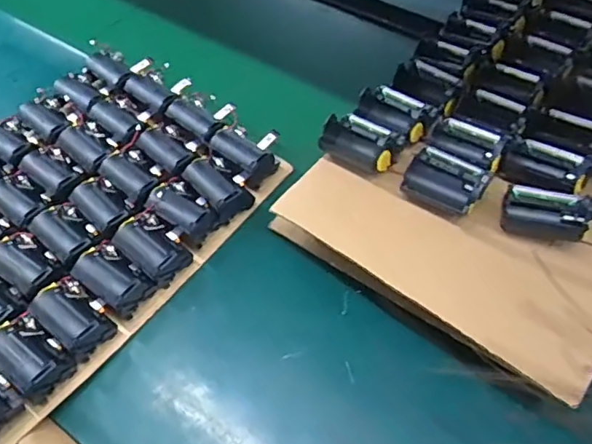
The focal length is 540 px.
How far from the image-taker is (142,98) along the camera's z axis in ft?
2.040

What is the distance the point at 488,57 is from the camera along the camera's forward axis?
24.48 inches

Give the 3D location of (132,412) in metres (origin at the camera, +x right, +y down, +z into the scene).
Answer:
(-0.147, 0.170, 0.465)

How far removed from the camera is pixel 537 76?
589 millimetres

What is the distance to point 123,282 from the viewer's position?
1.596 ft

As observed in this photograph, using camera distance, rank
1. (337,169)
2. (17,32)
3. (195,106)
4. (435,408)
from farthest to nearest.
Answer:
1. (17,32)
2. (195,106)
3. (337,169)
4. (435,408)

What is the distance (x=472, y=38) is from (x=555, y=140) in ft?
0.538

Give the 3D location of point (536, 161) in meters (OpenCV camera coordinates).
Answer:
(0.229, -0.057, 0.547)

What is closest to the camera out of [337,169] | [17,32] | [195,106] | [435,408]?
[435,408]

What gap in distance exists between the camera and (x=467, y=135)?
560 mm

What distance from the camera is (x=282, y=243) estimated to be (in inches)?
21.89

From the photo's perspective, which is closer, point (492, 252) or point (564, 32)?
point (492, 252)

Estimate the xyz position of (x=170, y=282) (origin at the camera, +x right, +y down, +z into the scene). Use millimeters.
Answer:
(-125, 60, 523)

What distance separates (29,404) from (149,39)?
51.2cm

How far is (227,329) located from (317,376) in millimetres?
97

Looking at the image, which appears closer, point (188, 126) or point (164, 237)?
point (164, 237)

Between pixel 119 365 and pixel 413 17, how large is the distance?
0.597 meters

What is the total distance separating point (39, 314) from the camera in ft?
1.512

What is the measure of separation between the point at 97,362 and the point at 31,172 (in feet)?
0.740

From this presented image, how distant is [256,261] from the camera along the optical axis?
550 millimetres

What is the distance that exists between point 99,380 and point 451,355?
318mm

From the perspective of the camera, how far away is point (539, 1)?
25.81 inches

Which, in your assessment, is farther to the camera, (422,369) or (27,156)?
(27,156)
